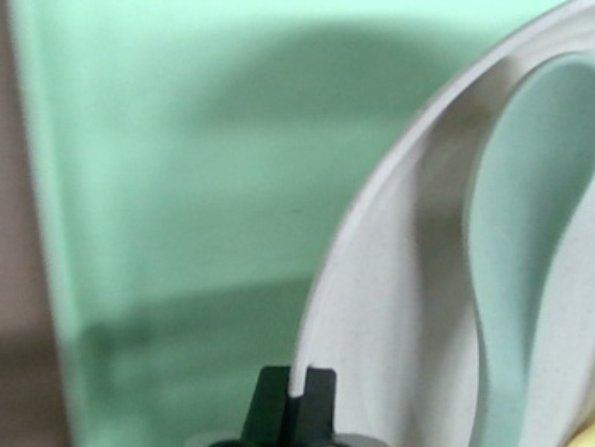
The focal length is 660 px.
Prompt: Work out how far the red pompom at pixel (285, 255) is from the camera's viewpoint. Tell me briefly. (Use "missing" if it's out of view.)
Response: missing

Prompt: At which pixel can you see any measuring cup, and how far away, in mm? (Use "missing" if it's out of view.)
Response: missing

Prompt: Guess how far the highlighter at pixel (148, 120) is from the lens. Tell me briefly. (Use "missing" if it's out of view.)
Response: missing

